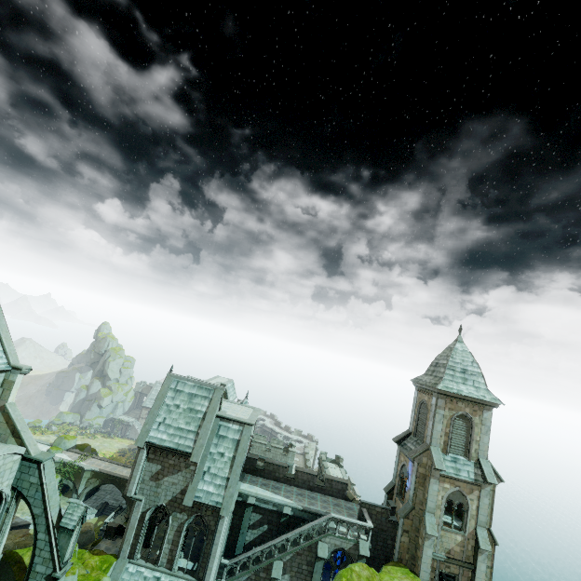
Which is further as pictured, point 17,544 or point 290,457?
point 290,457

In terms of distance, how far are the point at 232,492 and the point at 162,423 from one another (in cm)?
816

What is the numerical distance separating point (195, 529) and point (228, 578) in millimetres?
4675

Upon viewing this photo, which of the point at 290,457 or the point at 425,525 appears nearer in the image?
the point at 425,525

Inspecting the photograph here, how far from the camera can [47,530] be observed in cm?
1894

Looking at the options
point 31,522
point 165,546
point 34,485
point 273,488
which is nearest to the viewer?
point 34,485

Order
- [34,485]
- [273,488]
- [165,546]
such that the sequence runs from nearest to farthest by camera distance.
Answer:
[34,485] → [165,546] → [273,488]

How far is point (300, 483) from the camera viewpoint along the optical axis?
30473 millimetres

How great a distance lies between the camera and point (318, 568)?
924 inches

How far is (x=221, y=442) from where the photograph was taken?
1040 inches

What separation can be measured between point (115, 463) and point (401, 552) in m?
47.6

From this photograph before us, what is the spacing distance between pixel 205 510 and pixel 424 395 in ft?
72.2

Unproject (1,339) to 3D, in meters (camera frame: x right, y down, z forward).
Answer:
(-20.83, 3.66, 21.23)

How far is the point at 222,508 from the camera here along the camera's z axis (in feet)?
77.5

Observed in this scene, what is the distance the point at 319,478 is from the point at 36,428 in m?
64.4

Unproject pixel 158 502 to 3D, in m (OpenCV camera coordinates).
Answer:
(-10.77, 17.45, 24.14)

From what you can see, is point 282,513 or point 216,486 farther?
point 282,513

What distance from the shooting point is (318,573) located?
76.8 ft

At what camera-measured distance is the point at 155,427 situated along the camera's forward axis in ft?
82.9

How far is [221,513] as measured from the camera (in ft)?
77.0

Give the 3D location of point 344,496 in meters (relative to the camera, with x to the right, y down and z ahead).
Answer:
(5.51, 21.15, 30.25)

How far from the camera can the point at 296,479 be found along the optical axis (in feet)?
100

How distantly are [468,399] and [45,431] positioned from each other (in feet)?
272
